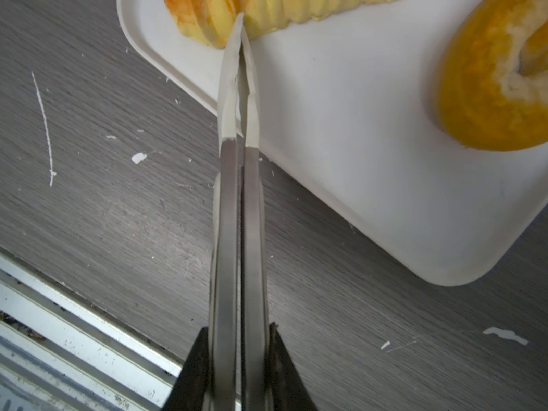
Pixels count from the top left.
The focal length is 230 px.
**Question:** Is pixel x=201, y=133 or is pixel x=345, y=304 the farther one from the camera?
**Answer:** pixel x=345, y=304

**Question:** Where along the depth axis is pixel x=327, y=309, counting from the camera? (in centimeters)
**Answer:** ~18.7 cm

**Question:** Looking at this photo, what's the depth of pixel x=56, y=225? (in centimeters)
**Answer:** ~15.6 cm

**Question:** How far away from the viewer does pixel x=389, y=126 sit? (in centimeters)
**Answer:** ~17.6 cm

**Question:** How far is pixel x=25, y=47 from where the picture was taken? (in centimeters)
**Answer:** ~14.2 cm

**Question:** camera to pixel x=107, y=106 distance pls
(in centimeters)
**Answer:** ~15.3 cm

